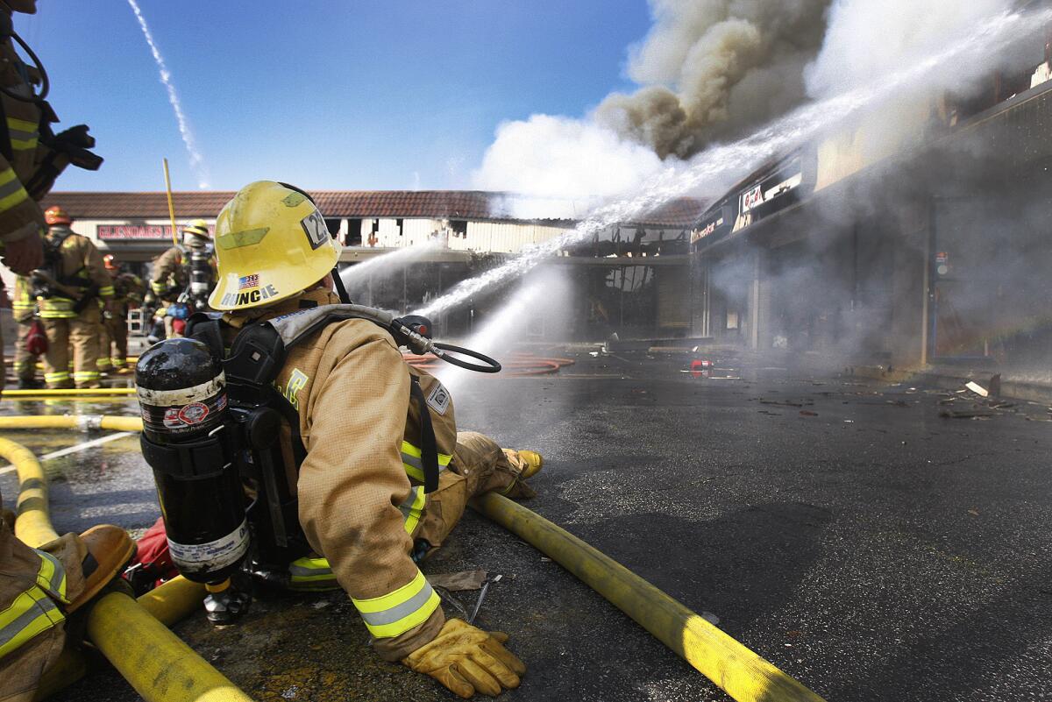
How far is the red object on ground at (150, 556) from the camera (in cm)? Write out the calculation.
Edges: (162, 517), (137, 596)
Physical span ~ 26.1 cm
Span in the image = sqrt((162 - 137)**2 + (596 - 517)**2) = 83 px
Focal length ~ 550 px
Depth = focal length * physical span / span in the image = 550 * 26.1 / 83 = 173.0 cm
